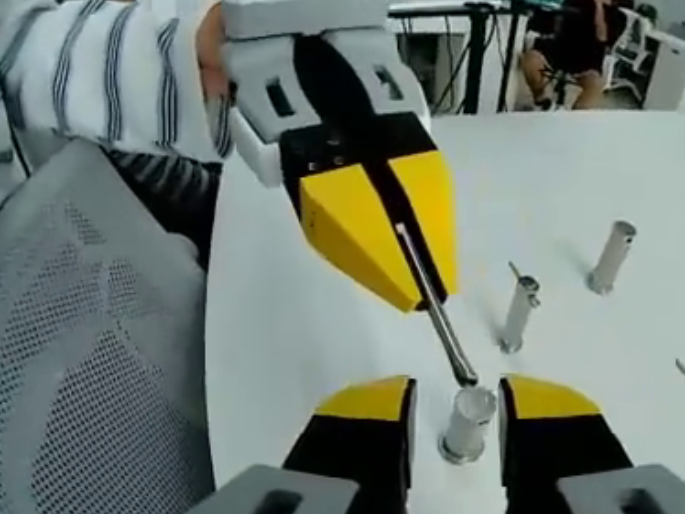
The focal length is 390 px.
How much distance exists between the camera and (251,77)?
137 mm

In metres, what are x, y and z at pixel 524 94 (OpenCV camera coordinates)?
(1.079, -0.989, 2.014)

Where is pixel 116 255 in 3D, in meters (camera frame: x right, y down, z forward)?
(-0.170, 0.004, 0.253)

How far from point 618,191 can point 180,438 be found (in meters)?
0.515

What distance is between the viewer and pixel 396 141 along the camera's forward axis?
128 millimetres

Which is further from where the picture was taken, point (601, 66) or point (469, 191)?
point (601, 66)

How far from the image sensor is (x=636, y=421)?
0.185m

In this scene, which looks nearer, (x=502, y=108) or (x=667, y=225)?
(x=667, y=225)

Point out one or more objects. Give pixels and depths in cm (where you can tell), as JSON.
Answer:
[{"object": "metal pin", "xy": [467, 428], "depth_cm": 16.4}, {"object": "cotter pin", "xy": [440, 328]}]

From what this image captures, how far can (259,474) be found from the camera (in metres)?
0.069

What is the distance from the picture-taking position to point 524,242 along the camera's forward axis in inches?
13.00

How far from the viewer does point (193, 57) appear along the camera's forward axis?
0.200m

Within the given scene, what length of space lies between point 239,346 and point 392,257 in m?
0.202

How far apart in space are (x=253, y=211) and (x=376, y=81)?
275 mm

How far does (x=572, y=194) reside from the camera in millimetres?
380

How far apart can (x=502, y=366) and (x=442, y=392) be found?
4.6cm

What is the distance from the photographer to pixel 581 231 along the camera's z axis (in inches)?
13.10

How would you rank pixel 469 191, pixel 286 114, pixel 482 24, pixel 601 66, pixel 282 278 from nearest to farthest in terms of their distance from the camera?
pixel 286 114 → pixel 282 278 → pixel 469 191 → pixel 482 24 → pixel 601 66
